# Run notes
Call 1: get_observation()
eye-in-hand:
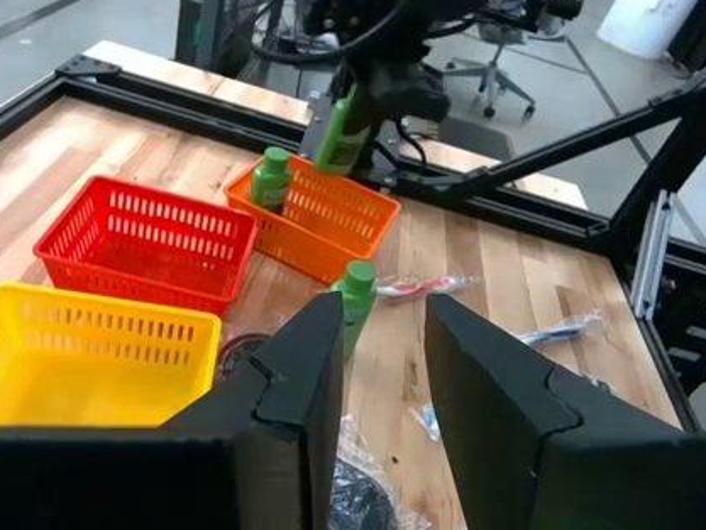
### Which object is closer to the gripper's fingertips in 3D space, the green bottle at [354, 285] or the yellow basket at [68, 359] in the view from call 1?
green bottle

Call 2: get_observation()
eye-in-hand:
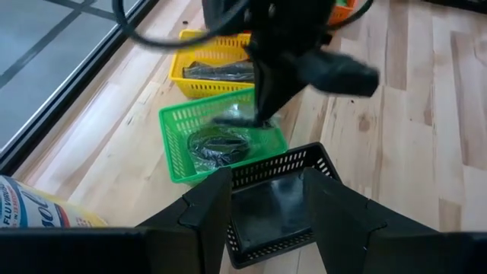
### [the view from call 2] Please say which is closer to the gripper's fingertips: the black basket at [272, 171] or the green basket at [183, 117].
black basket

